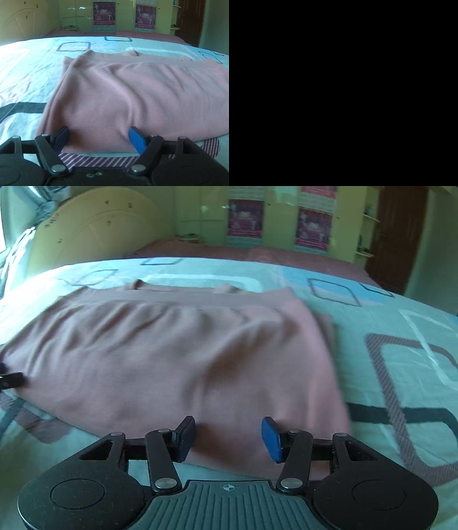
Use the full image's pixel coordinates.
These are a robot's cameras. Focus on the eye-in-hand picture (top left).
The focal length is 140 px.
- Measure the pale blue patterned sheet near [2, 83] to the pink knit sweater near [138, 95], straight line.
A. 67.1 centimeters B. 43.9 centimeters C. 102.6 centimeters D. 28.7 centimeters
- D
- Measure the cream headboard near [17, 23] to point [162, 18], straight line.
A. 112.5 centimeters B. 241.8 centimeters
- B
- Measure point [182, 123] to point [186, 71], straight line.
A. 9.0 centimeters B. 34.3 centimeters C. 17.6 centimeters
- C
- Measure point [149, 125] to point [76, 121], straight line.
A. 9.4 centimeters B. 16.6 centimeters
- A
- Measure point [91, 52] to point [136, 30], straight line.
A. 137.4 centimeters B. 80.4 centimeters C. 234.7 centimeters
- C
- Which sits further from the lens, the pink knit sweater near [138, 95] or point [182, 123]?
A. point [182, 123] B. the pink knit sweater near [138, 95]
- B
